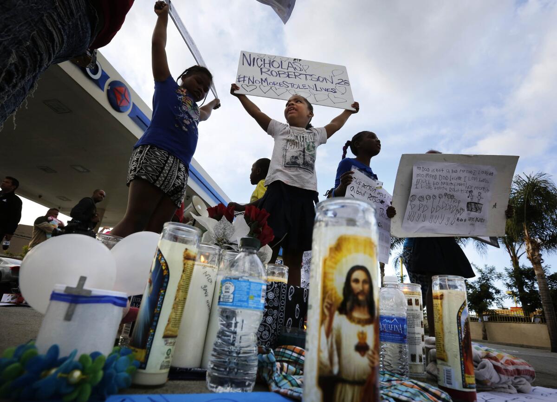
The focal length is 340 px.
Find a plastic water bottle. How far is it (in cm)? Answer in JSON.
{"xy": [239, 321], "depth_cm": 48.5}
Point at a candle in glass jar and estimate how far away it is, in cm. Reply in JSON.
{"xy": [197, 308], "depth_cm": 49.3}
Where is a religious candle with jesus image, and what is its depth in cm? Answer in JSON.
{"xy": [164, 302], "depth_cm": 42.6}
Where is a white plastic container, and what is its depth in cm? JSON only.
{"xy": [82, 321], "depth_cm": 36.3}
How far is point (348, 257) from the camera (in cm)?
32.5
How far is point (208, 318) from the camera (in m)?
0.510
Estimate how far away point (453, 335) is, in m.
0.524
